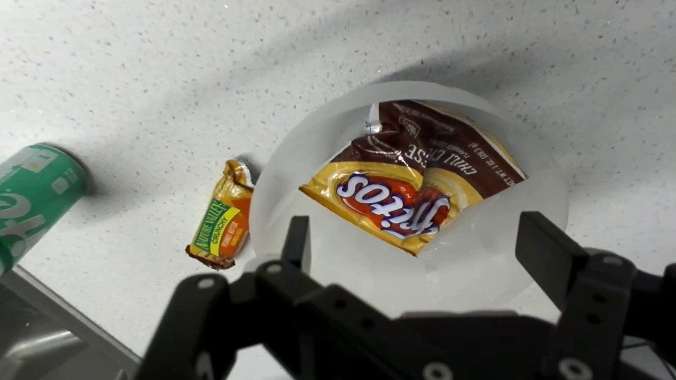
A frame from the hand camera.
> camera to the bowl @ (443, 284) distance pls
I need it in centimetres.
Roughly 33.7 cm.
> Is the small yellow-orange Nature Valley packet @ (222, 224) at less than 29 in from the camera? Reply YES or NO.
YES.
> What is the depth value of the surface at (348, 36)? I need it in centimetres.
Roughly 26.3 cm.
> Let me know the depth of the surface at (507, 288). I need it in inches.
Roughly 11.4 in.
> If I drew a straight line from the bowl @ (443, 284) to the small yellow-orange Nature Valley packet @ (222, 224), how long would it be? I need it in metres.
Roughly 0.197 m.
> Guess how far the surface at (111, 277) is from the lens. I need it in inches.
Roughly 16.3 in.
